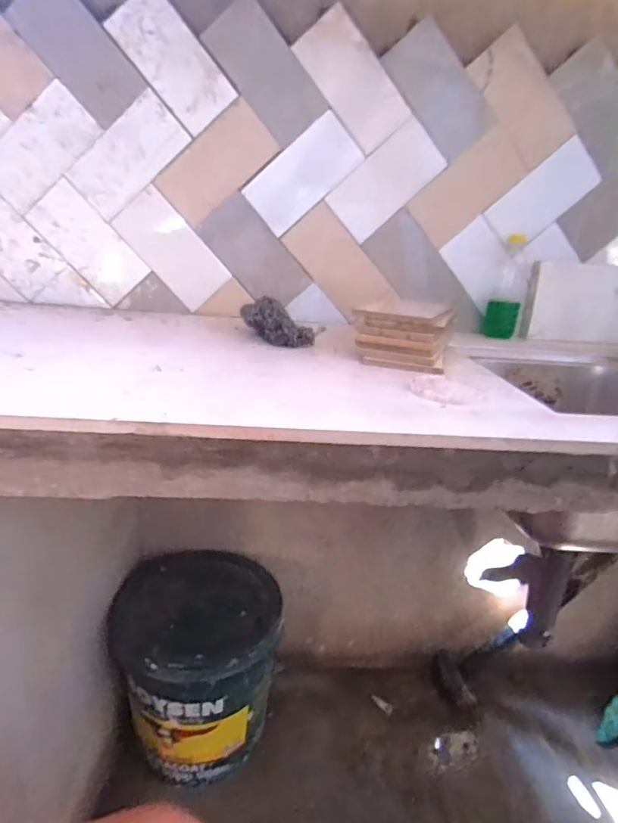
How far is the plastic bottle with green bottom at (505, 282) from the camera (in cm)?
91.2
